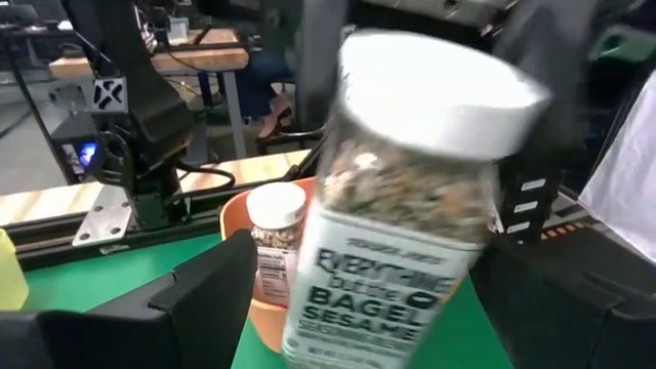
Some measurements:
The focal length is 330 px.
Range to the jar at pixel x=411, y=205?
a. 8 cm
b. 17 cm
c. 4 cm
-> a.
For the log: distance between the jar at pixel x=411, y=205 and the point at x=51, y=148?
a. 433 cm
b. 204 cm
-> b.
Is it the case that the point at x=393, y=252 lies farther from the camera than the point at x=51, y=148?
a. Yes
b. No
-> b.
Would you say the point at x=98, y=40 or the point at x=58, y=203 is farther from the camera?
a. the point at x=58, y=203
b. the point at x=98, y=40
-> a.
